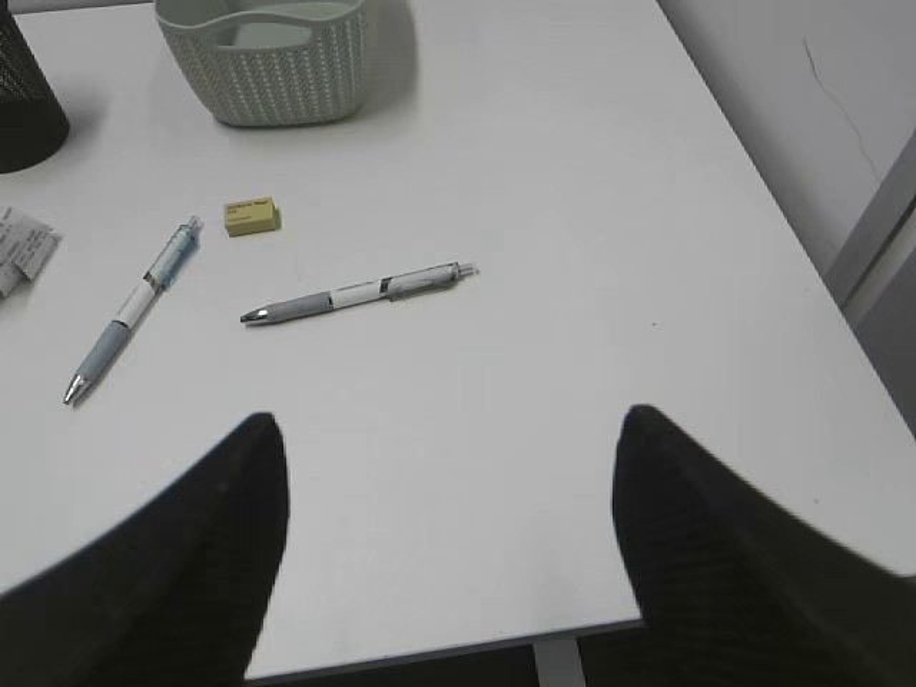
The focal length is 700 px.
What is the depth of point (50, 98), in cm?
51.7
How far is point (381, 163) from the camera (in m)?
0.507
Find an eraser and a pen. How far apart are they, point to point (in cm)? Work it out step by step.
Eraser: pixel (255, 215), depth ≈ 46.3 cm
Pen: pixel (158, 279), depth ≈ 43.4 cm
Gap across the image ≈ 6.7 cm
Depth gap = 46.3 - 43.4 = 2.9 cm
Total distance = √(gap across the image² + depth gap²) = √(6.7² + 2.9²) = 7.3 cm
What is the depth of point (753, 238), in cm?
45.8
